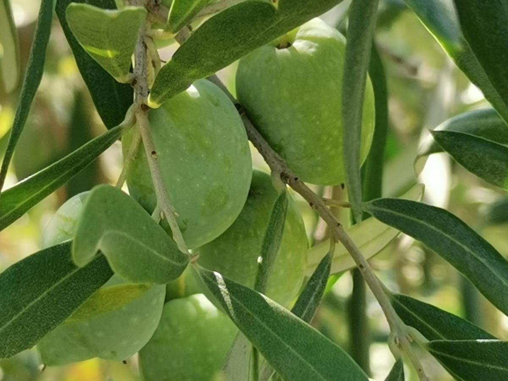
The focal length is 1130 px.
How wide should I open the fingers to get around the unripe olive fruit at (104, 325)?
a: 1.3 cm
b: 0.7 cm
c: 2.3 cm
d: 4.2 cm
c: 2.3 cm
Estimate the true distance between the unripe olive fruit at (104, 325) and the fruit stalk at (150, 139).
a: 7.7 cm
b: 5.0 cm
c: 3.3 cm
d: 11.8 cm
c: 3.3 cm
